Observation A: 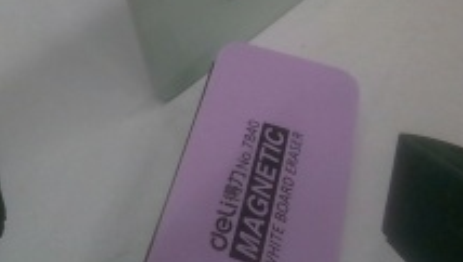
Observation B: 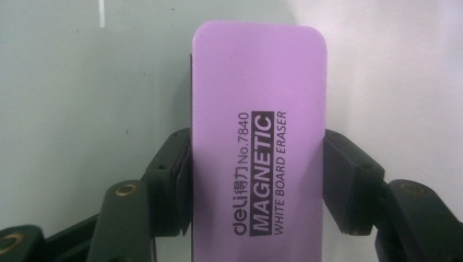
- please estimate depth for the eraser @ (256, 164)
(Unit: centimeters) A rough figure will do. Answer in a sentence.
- The eraser @ (256, 164) has a depth from the camera of 8 cm.
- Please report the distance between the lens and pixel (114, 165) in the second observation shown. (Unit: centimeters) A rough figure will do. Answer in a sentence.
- The range from the camera to pixel (114, 165) in the second observation shown is 20 cm.
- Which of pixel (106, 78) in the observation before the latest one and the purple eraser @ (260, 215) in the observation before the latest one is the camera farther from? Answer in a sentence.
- Out of pixel (106, 78) in the observation before the latest one and the purple eraser @ (260, 215) in the observation before the latest one, the one further from the camera is pixel (106, 78) in the observation before the latest one.
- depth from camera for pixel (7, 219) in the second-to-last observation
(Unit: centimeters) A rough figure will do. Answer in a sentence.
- The z-distance from the camera to pixel (7, 219) in the second-to-last observation is 15 cm.
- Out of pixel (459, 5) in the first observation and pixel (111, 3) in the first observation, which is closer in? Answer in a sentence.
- The nearer to the camera, of pixel (459, 5) in the first observation and pixel (111, 3) in the first observation, is pixel (111, 3) in the first observation.
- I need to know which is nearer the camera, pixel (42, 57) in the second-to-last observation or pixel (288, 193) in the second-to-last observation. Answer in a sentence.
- From the camera's viewpoint, the closer of pixel (42, 57) in the second-to-last observation and pixel (288, 193) in the second-to-last observation is pixel (288, 193) in the second-to-last observation.
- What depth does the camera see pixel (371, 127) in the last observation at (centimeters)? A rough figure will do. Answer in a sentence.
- From where the picture was taken, pixel (371, 127) in the last observation is about 17 cm away.
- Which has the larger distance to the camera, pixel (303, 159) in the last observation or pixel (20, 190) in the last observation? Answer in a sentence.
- Of pixel (303, 159) in the last observation and pixel (20, 190) in the last observation, the one with the larger depth is pixel (20, 190) in the last observation.
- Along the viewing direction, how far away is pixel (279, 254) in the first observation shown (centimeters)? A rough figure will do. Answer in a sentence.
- The distance from the camera to pixel (279, 254) in the first observation shown is 14 cm.
